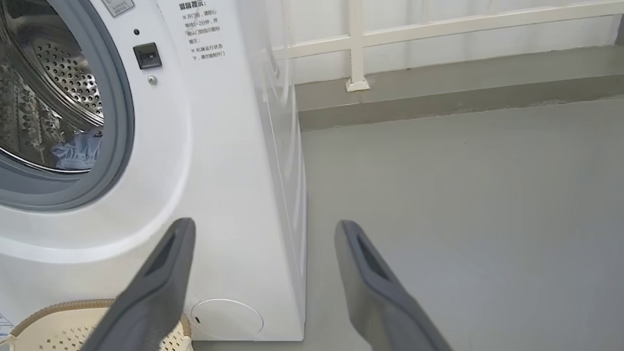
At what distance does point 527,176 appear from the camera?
830mm

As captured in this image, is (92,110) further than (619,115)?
No

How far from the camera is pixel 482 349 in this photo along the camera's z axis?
0.533m

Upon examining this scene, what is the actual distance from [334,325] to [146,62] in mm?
474

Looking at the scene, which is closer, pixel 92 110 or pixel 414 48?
pixel 92 110

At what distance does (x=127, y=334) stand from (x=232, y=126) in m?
0.285

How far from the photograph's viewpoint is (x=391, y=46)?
3.858 feet

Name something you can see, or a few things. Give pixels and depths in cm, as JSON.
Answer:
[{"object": "white railing", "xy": [442, 19], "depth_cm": 109.4}, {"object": "steel drum", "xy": [6, 71], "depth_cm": 51.5}]

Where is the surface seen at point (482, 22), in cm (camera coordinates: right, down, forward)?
(48.5, -44.0, 109.1)

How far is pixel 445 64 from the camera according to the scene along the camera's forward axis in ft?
4.018

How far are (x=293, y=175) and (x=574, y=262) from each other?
1.570 ft

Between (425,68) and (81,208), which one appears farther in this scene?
(425,68)

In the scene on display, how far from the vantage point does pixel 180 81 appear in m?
0.322

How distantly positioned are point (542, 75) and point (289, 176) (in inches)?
37.02

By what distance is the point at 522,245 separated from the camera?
0.676m

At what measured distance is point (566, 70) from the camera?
110.2cm

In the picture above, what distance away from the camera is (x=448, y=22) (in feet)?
3.532

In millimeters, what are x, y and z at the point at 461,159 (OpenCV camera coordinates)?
(352, -37, 911)
